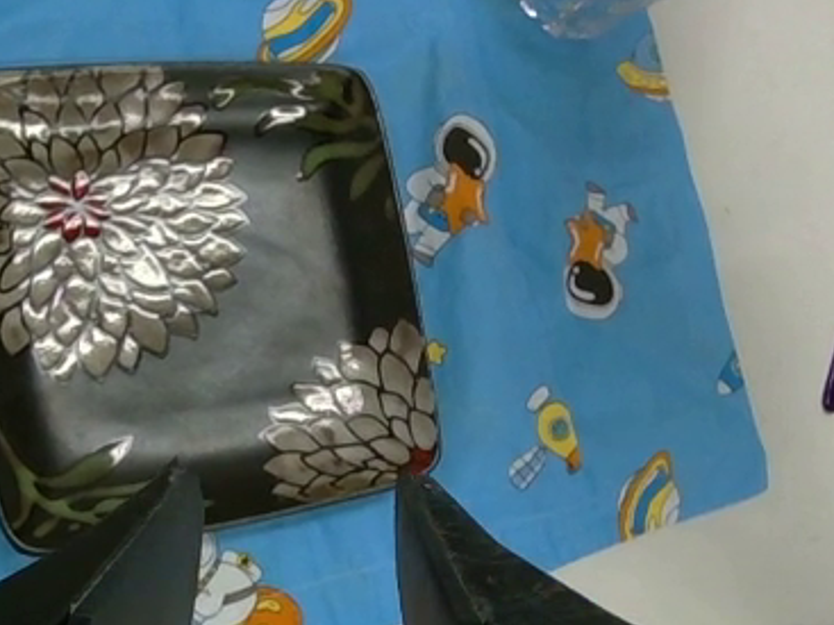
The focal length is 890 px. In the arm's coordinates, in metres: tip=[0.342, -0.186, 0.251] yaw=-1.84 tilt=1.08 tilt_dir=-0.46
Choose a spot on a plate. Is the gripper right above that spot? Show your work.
Plate: at (176, 242)
Where the gripper would land: (115, 516)
Gap right in the image ≈ 0.020 m
Gap up in the image ≈ 0.115 m
Image right, in the arm's axes = (cos(yaw), sin(yaw)) = (cos(-1.84), sin(-1.84)) = (-0.266, -0.964)
Image up, in the arm's axes = (-sin(yaw), cos(yaw)) = (0.964, -0.266)
Move = gap right * image right + gap up * image up = 0.020 * (-0.266, -0.964) + 0.115 * (0.964, -0.266) = (0.106, -0.050) m
Goal = tip + move = (0.342, -0.186) + (0.106, -0.050) = (0.448, -0.236) m
Distance to move = sqrt(0.106^2 + (-0.050)^2) = 0.117 m
Lined up (within 0.02 m)? 0.117 >= 0.02, so no
